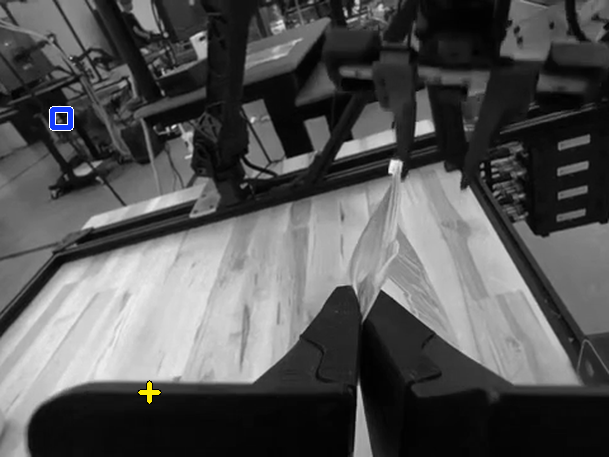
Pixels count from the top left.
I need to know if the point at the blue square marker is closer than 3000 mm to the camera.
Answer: No.
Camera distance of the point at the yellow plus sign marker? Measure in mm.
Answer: Along the camera's viewing axis, the point at the yellow plus sign marker is 35 mm out.
